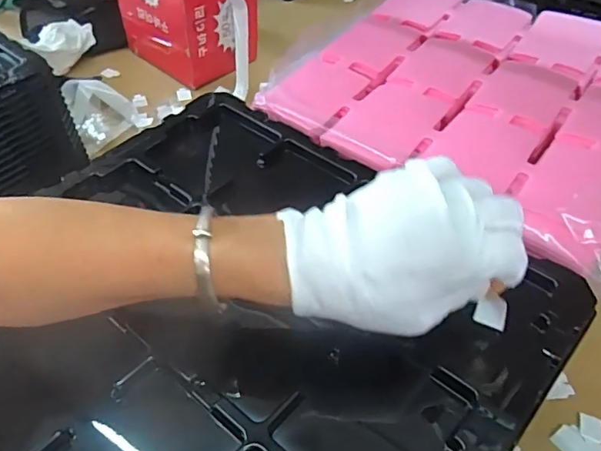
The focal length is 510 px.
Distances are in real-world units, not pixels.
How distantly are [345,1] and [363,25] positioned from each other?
12.26 inches

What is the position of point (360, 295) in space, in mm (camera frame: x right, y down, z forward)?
(30, 35, 258)

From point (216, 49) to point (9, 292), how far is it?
1.657 ft

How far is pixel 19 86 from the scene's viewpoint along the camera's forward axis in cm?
44.6

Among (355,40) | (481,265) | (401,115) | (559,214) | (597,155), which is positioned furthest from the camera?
(355,40)

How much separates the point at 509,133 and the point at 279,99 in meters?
0.197

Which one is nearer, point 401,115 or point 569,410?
point 569,410

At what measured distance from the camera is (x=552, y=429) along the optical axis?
0.383 m

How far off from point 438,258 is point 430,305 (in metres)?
0.026

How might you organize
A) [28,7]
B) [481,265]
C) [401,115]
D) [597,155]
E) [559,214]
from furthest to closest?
[28,7]
[401,115]
[597,155]
[559,214]
[481,265]

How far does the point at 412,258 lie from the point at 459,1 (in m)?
0.434

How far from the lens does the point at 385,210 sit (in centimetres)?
27.7

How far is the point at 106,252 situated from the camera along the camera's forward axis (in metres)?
0.258

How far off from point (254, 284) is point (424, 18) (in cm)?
41.6

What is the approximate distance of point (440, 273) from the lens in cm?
24.9

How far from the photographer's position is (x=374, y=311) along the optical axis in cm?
26.2

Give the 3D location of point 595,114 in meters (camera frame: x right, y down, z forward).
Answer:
(0.245, -0.091, 0.443)

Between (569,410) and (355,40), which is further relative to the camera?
(355,40)

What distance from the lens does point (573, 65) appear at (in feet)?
1.608

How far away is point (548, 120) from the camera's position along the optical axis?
44.2cm

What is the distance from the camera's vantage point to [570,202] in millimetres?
364

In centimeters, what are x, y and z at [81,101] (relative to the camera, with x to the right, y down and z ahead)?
(-27.5, -15.4, 64.6)
